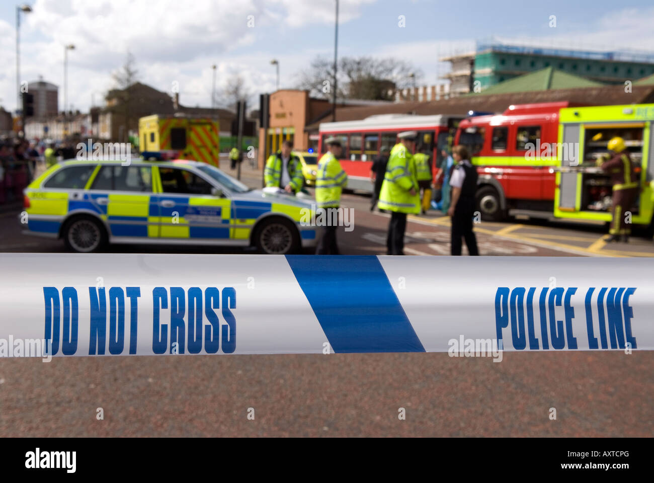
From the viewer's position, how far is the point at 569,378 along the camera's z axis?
4.76m

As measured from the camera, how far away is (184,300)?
2303 millimetres

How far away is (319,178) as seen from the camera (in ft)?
32.0

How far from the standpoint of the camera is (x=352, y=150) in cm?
2552

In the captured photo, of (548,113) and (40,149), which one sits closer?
(548,113)

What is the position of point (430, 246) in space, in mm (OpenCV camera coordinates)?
(1864, 86, 12180)

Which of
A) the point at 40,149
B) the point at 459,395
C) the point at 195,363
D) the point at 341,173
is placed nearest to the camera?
the point at 459,395

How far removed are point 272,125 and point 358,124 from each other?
3141 cm

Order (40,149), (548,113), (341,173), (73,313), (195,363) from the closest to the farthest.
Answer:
(73,313), (195,363), (341,173), (548,113), (40,149)

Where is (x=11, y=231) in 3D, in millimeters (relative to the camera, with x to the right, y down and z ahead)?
(-6282, -205, 13445)

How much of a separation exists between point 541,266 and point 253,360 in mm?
3048

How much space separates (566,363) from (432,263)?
3180 millimetres

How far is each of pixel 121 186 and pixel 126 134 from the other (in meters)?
55.6

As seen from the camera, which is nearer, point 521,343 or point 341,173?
point 521,343

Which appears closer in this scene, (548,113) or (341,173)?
(341,173)

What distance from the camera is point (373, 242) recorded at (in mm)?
12398

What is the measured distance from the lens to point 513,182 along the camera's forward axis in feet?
54.7

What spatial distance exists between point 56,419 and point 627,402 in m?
3.41

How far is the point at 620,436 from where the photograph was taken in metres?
3.56

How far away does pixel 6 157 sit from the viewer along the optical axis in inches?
792

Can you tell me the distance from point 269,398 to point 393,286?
2027mm

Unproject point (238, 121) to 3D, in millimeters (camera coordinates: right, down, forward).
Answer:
(-2339, -3174, 17797)

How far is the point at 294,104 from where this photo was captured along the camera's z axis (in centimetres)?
5150
